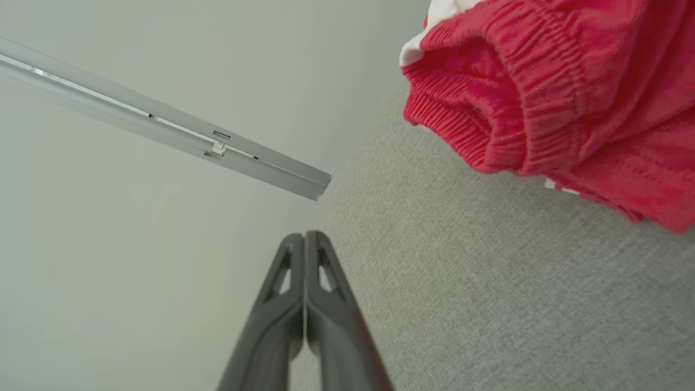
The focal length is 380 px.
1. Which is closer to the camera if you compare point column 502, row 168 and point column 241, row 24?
Point column 502, row 168.
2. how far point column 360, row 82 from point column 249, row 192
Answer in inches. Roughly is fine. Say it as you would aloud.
Thirteen inches.
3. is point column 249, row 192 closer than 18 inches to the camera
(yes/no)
No.
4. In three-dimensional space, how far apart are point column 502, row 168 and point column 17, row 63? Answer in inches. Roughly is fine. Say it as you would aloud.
Thirty-two inches.
